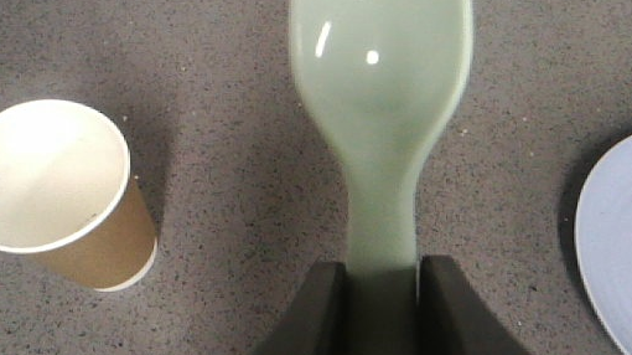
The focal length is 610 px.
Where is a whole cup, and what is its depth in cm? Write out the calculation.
Position in the image: (70, 200)
Opposite edges: (76, 103), (76, 282)
Apparent size = 282 − 103 = 179 px
True size ≈ 10.9 cm
Depth = focal length × true size / apparent size = 610 × 10.9 / 179 = 37.1 cm
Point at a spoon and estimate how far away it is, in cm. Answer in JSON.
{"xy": [381, 22], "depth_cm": 15.7}
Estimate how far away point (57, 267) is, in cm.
34.3
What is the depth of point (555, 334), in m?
0.438
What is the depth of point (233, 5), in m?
0.557
